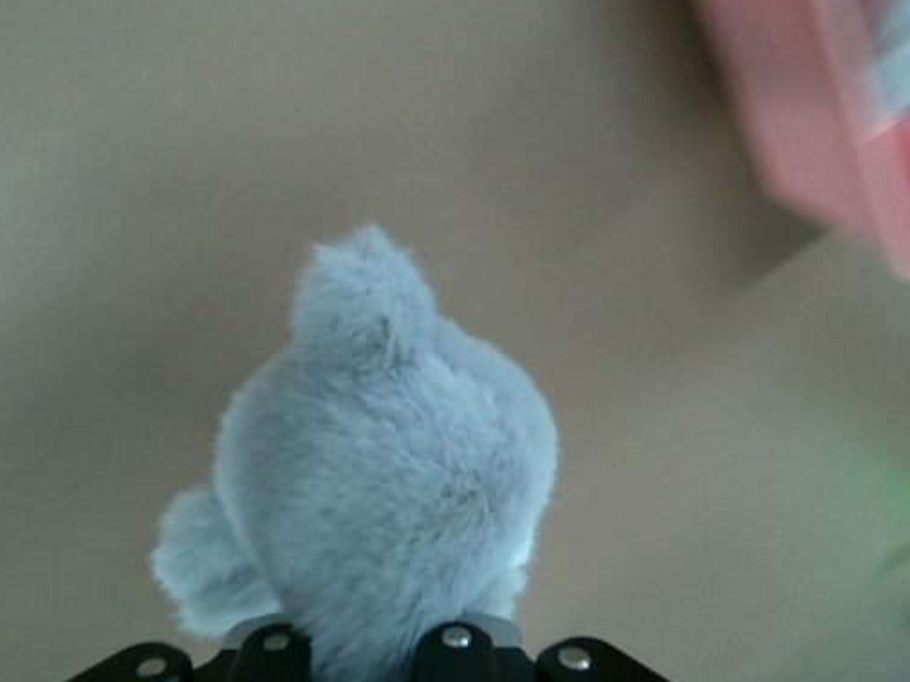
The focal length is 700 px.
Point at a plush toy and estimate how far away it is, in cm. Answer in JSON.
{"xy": [371, 506], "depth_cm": 11.5}
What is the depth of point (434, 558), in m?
0.12
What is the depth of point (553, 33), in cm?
32.0
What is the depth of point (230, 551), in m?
0.13
